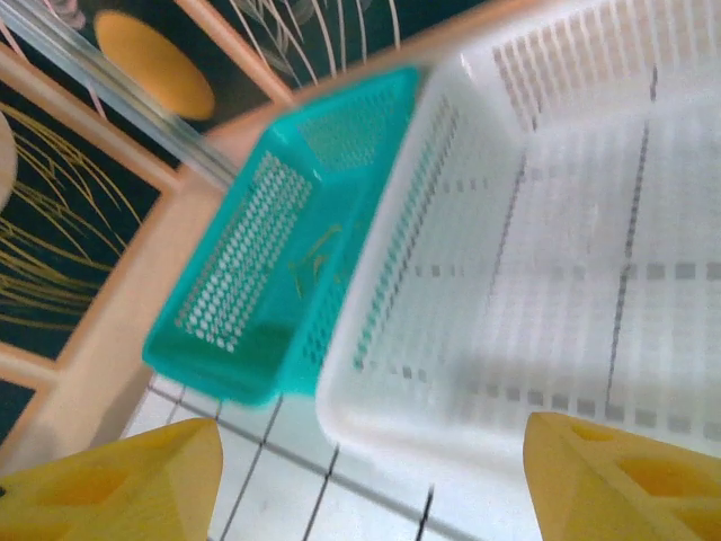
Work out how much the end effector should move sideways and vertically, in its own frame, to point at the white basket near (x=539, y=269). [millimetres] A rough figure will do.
right by 137 mm, down by 79 mm
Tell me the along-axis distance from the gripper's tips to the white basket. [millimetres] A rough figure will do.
about 245 mm
